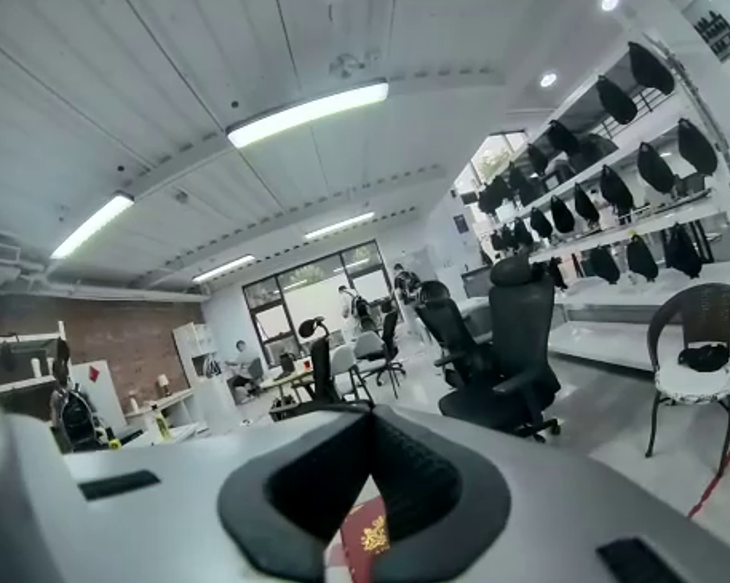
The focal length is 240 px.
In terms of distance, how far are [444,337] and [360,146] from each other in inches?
90.60

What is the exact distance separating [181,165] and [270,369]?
12.459 ft

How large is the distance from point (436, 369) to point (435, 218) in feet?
9.880

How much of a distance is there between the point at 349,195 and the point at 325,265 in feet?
4.676

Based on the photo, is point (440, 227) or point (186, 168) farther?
point (440, 227)

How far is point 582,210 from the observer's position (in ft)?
3.680

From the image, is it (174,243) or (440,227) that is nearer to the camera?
(174,243)

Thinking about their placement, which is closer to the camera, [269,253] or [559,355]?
[559,355]

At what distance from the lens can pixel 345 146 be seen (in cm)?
246.9

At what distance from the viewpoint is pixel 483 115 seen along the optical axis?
239.5cm

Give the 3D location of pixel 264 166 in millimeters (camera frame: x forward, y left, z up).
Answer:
(2329, 1092, 1336)

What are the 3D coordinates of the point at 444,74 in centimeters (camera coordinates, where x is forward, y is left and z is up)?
(169.1, -71.5, 200.6)

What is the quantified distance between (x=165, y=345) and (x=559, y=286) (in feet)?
19.031

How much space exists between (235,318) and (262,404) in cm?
172.7

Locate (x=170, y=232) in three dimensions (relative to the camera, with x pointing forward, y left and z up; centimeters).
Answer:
(268.8, 260.4, 77.6)

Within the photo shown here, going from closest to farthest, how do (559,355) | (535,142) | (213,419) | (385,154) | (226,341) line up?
(535,142), (559,355), (385,154), (213,419), (226,341)

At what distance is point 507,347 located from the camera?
4.116 ft

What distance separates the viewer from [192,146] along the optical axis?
1.636 m

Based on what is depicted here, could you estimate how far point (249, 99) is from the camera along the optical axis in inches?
57.56

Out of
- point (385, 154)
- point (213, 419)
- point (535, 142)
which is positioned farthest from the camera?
point (213, 419)

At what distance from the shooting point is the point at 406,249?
14.899 feet

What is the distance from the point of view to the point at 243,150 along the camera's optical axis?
1.984 meters

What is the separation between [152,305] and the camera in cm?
373.0
